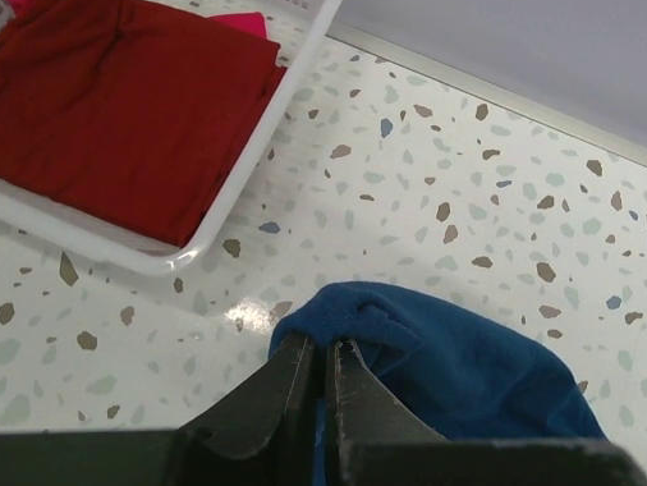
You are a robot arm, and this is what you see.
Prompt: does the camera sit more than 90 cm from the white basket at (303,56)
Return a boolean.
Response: false

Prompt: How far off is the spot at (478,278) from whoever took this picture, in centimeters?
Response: 46.2 cm

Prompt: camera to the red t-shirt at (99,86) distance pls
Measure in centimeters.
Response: 45.8 cm

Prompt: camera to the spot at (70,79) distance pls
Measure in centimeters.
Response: 44.6 cm

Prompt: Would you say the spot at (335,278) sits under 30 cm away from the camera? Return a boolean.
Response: false

